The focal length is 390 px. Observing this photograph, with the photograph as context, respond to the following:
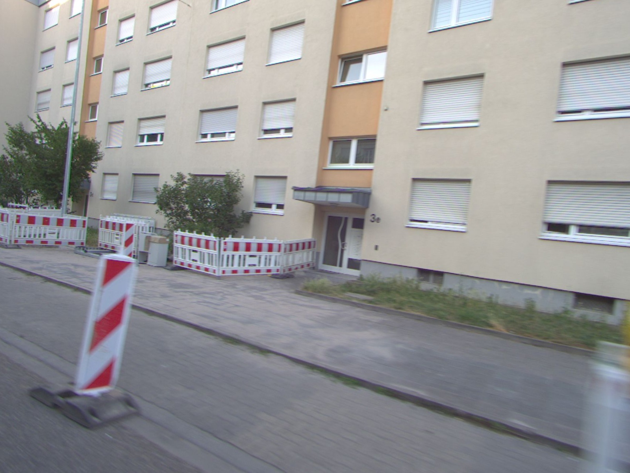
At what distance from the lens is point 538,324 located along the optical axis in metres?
7.48

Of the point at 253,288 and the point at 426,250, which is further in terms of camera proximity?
the point at 426,250

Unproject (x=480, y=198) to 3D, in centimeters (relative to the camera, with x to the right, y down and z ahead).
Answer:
(440, -96, 1028)

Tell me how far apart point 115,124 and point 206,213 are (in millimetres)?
11754

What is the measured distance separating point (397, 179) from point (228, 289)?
5.94m

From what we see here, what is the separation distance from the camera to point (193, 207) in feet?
45.3

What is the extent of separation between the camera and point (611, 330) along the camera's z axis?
7.49m

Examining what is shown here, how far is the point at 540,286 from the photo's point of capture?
9368 millimetres

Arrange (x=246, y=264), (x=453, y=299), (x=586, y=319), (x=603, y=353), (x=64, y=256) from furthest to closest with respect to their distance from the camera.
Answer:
(x=246, y=264) > (x=64, y=256) > (x=453, y=299) > (x=586, y=319) > (x=603, y=353)

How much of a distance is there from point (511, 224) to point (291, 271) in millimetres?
6404

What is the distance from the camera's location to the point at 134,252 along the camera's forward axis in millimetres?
12093

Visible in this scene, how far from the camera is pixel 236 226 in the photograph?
14744mm

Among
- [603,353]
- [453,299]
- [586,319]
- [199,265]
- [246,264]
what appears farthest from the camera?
[246,264]

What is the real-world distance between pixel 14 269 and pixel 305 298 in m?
6.52

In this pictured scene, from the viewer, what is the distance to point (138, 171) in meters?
20.0

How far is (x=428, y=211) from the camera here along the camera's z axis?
1124cm

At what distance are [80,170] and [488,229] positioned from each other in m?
17.3

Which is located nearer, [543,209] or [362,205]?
[543,209]

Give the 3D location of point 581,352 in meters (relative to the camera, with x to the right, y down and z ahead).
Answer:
(4.40, 1.85, 6.30)

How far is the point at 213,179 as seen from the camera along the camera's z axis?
47.7 feet

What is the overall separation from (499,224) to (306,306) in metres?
5.58

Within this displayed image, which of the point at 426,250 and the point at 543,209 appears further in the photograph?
the point at 426,250

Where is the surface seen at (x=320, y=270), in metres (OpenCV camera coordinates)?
(0.19, 1.16, 13.47)
